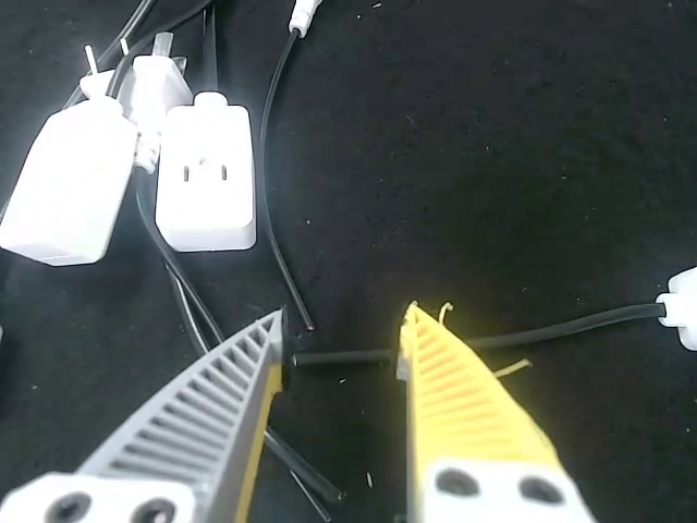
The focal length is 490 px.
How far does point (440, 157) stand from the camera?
0.203m

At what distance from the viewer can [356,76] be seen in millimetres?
217

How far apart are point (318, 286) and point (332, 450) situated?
5.5 centimetres

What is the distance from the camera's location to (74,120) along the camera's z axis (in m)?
0.164

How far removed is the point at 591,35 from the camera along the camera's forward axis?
0.780ft

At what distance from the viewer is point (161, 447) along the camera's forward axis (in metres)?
0.083

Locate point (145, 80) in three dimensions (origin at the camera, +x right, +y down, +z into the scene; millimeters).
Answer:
(-67, -62, 175)

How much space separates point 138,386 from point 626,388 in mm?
163

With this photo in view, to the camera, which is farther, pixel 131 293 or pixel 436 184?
pixel 436 184

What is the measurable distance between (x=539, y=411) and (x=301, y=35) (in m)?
0.180

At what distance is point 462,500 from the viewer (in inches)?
2.93

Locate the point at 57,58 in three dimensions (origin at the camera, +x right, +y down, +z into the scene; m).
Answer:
(-0.116, -0.082, 0.207)

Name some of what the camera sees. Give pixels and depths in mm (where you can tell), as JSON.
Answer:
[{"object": "thin black cord", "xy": [338, 356]}, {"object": "white rectangular outlet socket", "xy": [207, 175], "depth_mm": 163}]

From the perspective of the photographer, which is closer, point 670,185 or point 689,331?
point 689,331

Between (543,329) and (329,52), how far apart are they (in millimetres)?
146

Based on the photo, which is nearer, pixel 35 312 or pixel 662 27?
pixel 35 312

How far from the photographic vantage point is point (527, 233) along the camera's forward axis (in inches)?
7.53

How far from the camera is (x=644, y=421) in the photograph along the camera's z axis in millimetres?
167
